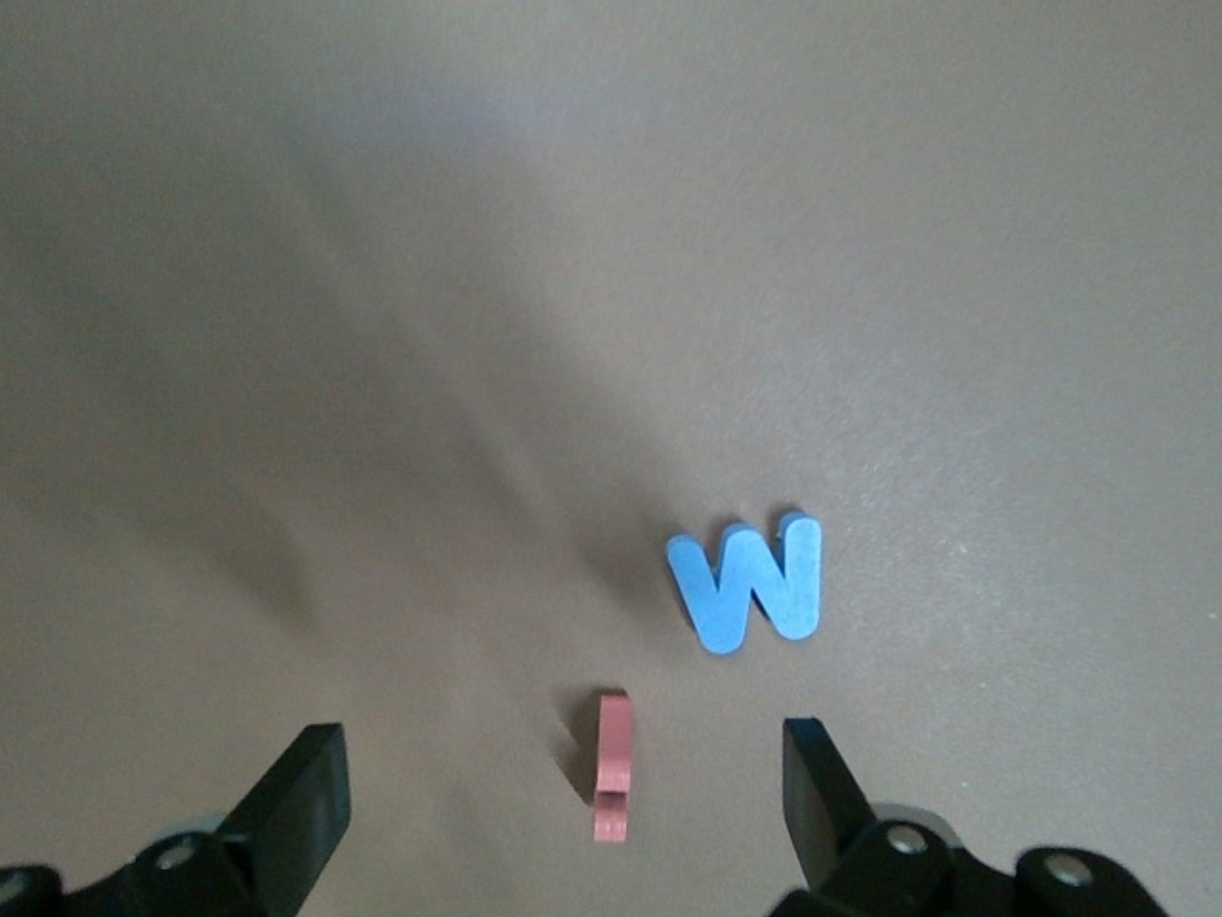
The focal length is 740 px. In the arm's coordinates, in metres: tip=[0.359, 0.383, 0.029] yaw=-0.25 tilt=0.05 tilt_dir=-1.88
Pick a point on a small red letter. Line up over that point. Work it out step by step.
Small red letter: pixel (611, 765)
Going straight down, the gripper lands at: (574, 660)
Gap right in the image: about 0.010 m
Gap up in the image: about -0.023 m
Image right, in the arm's axes = (cos(yaw), sin(yaw)) = (cos(-0.25), sin(-0.25)) = (0.969, -0.247)
Image up, in the arm's axes = (-sin(yaw), cos(yaw)) = (0.247, 0.969)
Move = gap right * image right + gap up * image up = 0.010 * (0.969, -0.247) + (-0.023) * (0.247, 0.969) = (0.004, -0.025) m
Goal = tip + move = (0.359, 0.383) + (0.004, -0.025) = (0.363, 0.358) m
Distance to move = sqrt(0.004^2 + (-0.025)^2) = 0.025 m
Lined up already (within 0.02 m)? 0.025 >= 0.02, so no
